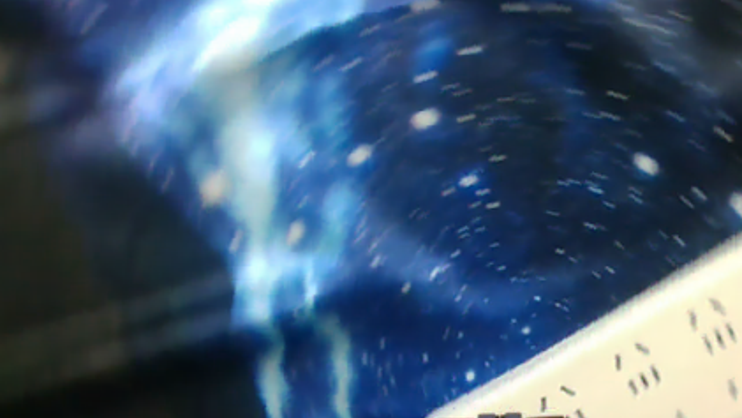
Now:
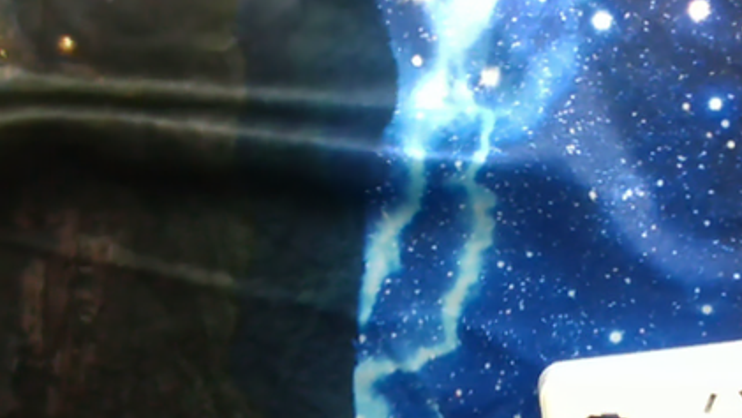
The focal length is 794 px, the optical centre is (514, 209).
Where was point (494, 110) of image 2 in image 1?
[308, 254]
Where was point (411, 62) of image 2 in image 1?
[232, 244]
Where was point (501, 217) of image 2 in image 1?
[349, 328]
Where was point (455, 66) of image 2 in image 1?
[265, 236]
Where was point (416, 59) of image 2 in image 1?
[233, 244]
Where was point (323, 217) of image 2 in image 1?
[219, 383]
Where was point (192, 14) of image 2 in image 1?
[55, 277]
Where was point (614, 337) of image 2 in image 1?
[469, 376]
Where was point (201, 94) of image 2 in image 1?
[88, 333]
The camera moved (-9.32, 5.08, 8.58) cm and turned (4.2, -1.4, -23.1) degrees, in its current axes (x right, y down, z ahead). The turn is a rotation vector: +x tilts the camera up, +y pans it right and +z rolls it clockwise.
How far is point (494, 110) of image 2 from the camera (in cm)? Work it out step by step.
In image 1: (308, 254)
Lens distortion: small
Without the rotation = (308, 254) rotated by (-4.2, 1.4, 23.1) degrees = (315, 230)
Parallax in x = 315 - 494 = -179 px
Pixels from centre = 315 - 514 = -199 px
Depth = (focal length * move right - pixels from centre * move ahead) / parallax = (794 * (-9.32) - (-199) * 8.58) / (-179) = (-7400.08 - (-1707.42)) / (-179) = -5692.66 / (-179) = 31.8 cm
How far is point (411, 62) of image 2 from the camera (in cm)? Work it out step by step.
In image 1: (232, 244)
Lens distortion: small
Without the rotation = (232, 244) rotated by (-4.2, 1.4, 23.1) degrees = (250, 191)
Parallax in x = 250 - 411 = -161 px
Pixels from centre = 250 - 514 = -264 px
Depth = (focal length * move right - pixels from centre * move ahead) / parallax = (794 * (-9.32) - (-264) * 8.58) / (-161) = (-7400.08 - (-2265.12)) / (-161) = -5134.96 / (-161) = 31.9 cm
